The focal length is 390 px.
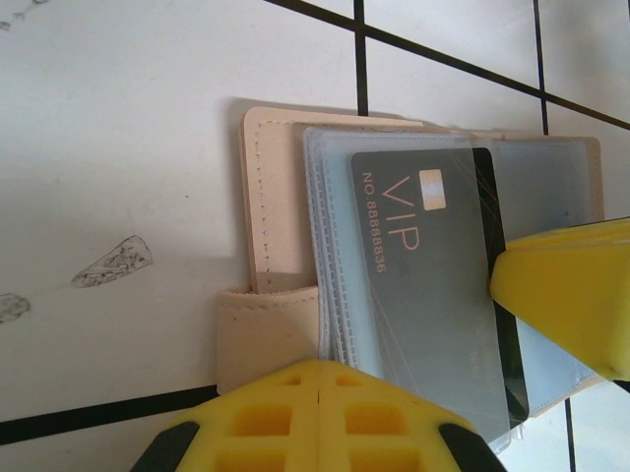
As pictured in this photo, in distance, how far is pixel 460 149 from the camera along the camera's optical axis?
0.380 feet

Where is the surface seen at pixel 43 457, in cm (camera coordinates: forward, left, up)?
(7.0, 4.9, -4.0)

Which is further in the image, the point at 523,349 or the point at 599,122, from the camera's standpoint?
the point at 599,122

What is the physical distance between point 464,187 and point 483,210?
0.011 meters

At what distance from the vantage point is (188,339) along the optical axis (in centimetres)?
8.5

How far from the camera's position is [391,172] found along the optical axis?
0.102 meters

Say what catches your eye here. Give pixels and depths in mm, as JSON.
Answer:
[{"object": "card holder", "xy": [276, 177], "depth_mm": 98}]

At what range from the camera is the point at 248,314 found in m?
0.084

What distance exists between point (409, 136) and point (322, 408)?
0.246 ft

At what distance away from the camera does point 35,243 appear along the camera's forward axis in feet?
0.236

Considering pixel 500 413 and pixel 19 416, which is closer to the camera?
pixel 19 416

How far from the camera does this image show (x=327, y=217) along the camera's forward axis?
0.304 feet

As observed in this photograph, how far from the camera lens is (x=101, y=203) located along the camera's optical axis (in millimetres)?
78

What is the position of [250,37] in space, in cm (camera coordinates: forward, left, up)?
(9.8, 1.6, 5.1)

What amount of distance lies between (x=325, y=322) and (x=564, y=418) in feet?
0.422

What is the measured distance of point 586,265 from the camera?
0.302 feet

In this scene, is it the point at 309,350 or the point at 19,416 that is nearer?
the point at 19,416

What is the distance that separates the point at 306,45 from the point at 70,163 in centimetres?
6.7
